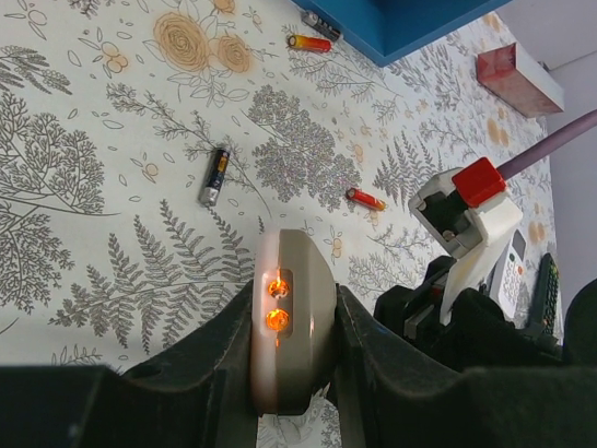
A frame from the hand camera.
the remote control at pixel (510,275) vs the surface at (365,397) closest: The surface at (365,397)
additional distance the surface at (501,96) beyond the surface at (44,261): 45 centimetres
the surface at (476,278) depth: 23 centimetres
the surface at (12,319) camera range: 20 centimetres
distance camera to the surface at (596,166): 78 centimetres
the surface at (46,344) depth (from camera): 20 centimetres
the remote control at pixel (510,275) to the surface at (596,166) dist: 41 centimetres
